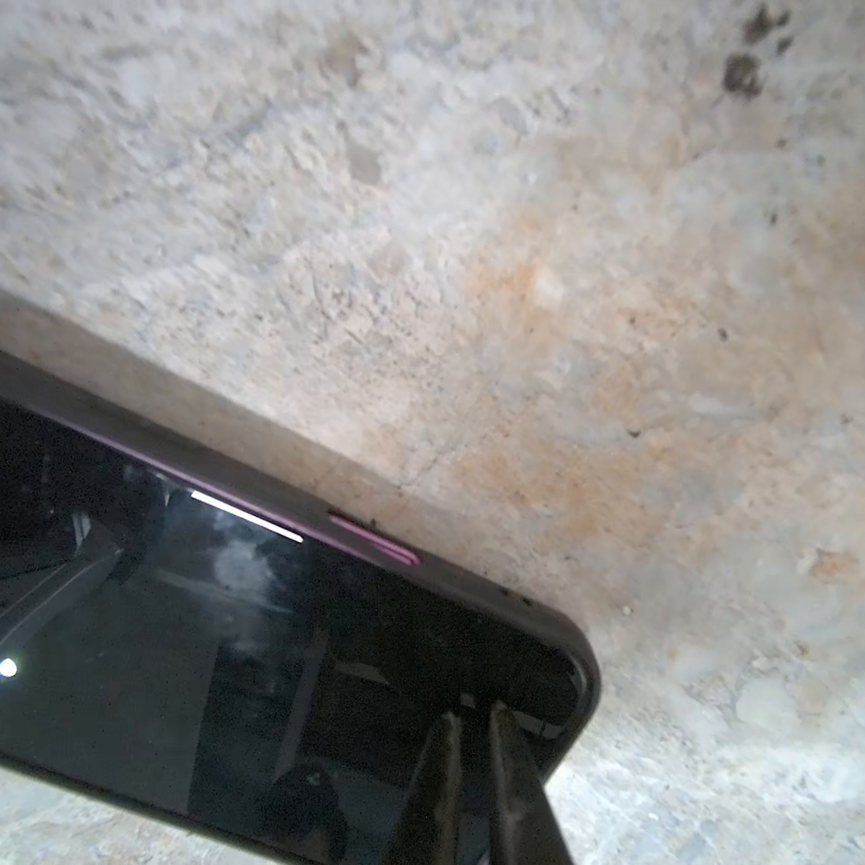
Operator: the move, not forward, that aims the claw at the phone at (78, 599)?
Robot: I'd say 2.6 inches to the left and 1.2 inches up.
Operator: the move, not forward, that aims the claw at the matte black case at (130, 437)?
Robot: I'd say 2.0 inches to the left and 2.2 inches up.
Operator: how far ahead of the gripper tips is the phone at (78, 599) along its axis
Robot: Close to 0.2 inches.
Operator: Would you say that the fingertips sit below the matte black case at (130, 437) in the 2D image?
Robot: Yes.
